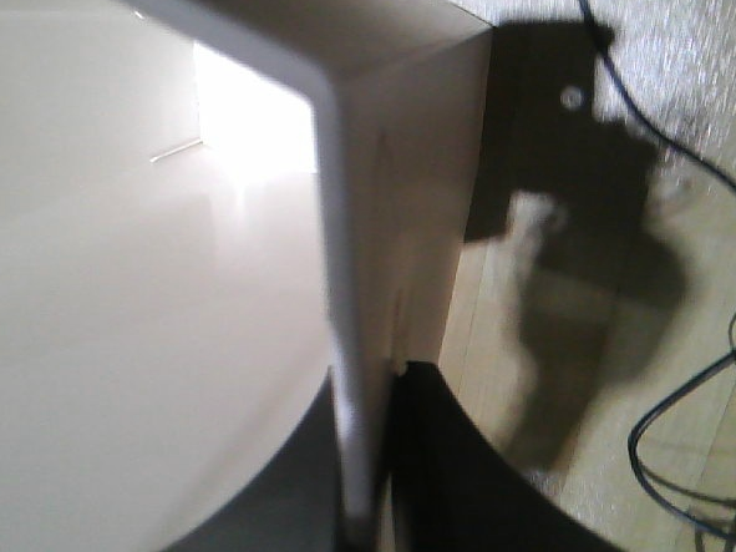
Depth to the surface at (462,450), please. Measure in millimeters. around 85 millimeters
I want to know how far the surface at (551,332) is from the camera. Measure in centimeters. around 65.8 centimeters
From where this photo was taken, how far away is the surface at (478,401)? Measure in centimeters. around 71.8 centimeters
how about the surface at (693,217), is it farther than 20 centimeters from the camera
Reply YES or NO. YES
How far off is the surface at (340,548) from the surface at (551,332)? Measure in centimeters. around 62.7 centimeters
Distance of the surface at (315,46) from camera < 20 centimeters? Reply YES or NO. YES
